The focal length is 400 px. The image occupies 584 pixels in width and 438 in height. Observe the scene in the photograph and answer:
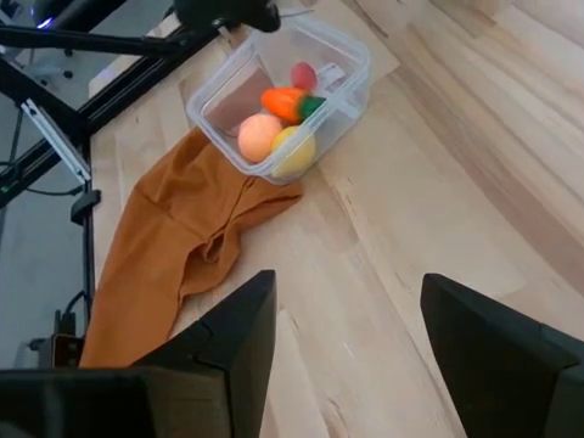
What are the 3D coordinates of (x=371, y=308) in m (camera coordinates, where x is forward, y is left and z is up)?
(0.327, -0.066, -0.074)

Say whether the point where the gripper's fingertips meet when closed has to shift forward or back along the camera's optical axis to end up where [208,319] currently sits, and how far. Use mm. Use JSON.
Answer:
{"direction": "back", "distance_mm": 32}

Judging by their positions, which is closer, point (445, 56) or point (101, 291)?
point (445, 56)

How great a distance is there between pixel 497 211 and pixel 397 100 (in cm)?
16.4

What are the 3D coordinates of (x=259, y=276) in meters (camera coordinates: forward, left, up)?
(0.101, 0.008, -0.015)

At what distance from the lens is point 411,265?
0.327 meters

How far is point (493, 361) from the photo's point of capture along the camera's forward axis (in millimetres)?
73

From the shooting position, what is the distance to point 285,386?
0.333m

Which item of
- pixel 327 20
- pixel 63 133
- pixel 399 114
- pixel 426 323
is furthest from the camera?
pixel 63 133

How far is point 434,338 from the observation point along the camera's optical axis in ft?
0.318

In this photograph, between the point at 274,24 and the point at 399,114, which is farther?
the point at 399,114

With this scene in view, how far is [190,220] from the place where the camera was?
0.462 m

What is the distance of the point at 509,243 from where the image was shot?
11.71 inches

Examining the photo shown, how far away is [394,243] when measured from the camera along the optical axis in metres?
0.342

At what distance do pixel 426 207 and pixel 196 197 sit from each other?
0.880ft

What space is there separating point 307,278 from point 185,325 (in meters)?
0.145

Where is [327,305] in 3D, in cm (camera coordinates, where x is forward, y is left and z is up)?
(34.7, -3.2, -7.6)

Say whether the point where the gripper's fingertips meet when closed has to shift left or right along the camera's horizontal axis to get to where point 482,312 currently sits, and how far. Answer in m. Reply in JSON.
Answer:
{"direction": "right", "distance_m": 0.025}

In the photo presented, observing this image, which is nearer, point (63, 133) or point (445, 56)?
point (445, 56)

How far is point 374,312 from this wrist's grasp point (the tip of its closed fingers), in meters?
0.230

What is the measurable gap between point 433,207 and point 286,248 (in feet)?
0.477

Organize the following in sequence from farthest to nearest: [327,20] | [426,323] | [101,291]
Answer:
1. [327,20]
2. [101,291]
3. [426,323]

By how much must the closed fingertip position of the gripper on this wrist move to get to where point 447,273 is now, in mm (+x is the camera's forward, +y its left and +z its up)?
(202, -109, -24)

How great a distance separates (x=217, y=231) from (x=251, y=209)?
4.9 centimetres

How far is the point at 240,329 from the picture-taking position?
0.072m

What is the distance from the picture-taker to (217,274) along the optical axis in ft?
1.362

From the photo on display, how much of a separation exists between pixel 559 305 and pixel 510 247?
0.171 ft
